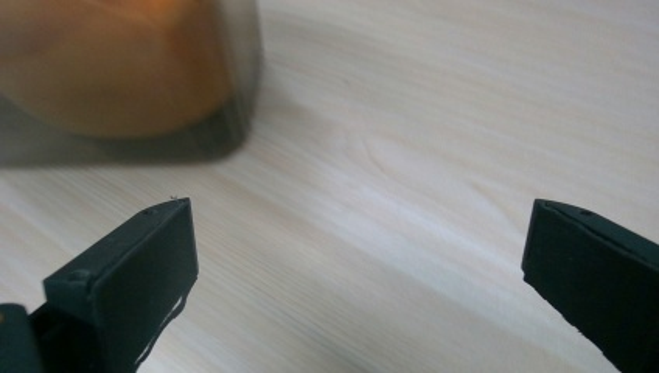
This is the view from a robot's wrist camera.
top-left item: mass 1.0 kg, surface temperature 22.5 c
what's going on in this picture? two dark gripper fingers are over a pale wood-grain surface, with a blurry see-through container holding something orange at the top left.
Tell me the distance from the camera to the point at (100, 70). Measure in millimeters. Roughly 163 millimeters
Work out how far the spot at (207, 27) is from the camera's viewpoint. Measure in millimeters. Roughly 163 millimeters
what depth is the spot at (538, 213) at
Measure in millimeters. Roughly 79 millimeters
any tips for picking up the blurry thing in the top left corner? grip it gently by its sides and keep it level so nothing inside shifts.
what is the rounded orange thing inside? a see-through container
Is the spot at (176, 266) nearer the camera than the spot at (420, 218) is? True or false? True
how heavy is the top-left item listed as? 1.0 kg
